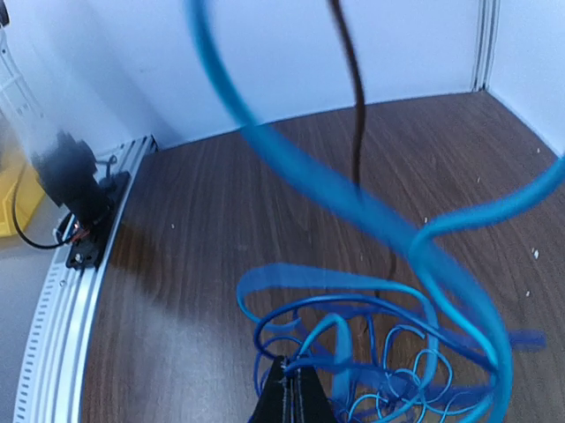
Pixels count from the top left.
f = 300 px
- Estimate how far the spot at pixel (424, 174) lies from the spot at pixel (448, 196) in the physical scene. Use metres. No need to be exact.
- ~0.05 m
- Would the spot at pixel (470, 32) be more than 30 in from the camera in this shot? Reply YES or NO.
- NO
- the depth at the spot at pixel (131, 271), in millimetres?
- Approximately 340 mm.
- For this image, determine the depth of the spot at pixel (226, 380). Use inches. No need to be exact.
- It's about 9 in away.
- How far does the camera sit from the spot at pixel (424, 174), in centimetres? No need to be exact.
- That's 36 cm.
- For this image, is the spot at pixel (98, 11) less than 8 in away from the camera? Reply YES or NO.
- NO
